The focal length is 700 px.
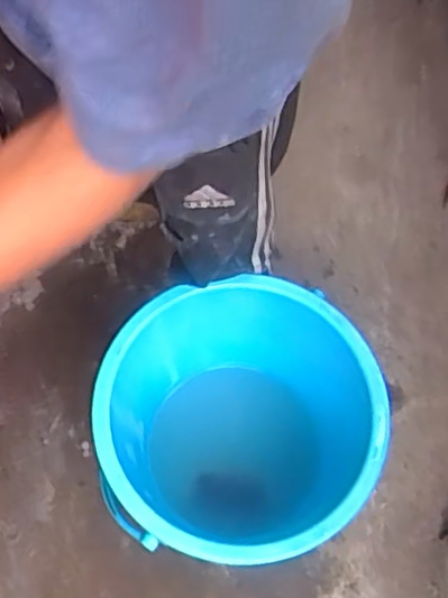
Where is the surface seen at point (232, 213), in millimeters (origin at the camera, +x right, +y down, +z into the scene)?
(7, -76, 630)

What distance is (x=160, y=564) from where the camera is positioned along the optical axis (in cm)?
102.9

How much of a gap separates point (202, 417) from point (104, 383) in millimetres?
340

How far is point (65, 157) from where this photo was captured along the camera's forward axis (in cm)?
36.4

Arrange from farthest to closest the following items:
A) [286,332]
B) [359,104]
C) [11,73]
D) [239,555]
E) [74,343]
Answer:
1. [359,104]
2. [74,343]
3. [286,332]
4. [239,555]
5. [11,73]

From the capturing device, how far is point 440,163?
4.172ft

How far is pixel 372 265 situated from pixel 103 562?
0.655 metres

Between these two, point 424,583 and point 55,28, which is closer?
point 55,28

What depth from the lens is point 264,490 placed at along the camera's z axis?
1019mm

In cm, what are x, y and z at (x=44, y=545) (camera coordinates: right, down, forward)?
(-27.2, 37.3, 103.7)

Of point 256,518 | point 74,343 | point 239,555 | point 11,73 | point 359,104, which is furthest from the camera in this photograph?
point 359,104

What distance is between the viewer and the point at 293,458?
1.017 m

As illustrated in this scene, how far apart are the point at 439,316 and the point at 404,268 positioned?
0.111 meters

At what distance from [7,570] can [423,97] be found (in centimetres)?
107.9

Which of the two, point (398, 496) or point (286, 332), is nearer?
point (286, 332)

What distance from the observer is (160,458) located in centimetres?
111.4

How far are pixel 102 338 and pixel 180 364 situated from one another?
0.889 ft

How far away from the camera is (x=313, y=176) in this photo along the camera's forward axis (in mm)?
1248

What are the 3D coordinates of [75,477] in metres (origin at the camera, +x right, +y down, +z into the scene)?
(-0.233, 0.281, 1.082)

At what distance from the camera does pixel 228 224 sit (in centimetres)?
65.1

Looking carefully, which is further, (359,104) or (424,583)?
(359,104)

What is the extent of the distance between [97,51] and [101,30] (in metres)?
0.012

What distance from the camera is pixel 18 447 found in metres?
1.095
